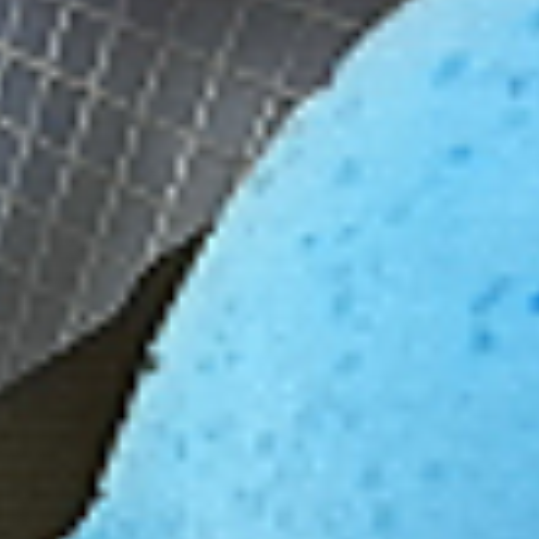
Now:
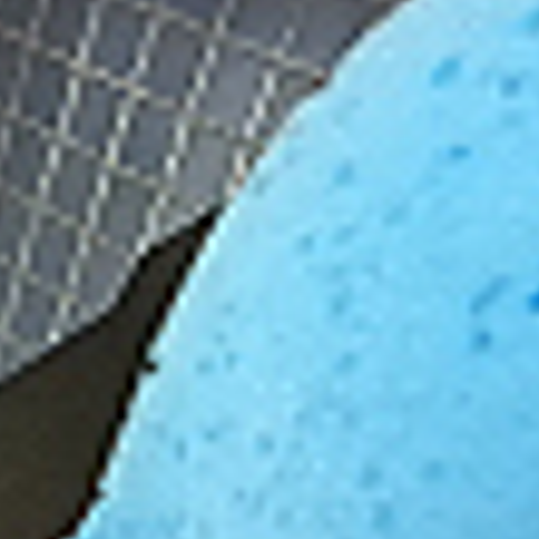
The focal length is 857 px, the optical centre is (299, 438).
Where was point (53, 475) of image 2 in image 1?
[62, 466]
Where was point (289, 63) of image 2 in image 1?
[287, 91]
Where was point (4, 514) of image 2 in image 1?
[17, 502]
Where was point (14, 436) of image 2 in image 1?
[27, 431]
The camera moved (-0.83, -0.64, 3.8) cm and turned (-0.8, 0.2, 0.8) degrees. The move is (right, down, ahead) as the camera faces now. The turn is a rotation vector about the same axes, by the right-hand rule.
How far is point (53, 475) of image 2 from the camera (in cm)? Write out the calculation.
Match in image 1: (62, 466)
Lens distortion: small
Corrected for the turn = (62, 466) rotated by (0.8, -0.2, -0.8) degrees = (59, 457)
Parallax in y = 457 - 475 = -18 px
Pixels from centre = 457 - 438 = 19 px
Depth = (focal length × move down - pixels from centre × move ahead) / parallax = (857 × (-0.64) - 19 × 3.8) / (-18) = (-548.48 - 72.2) / (-18) = -620.68 / (-18) = 34.5 cm
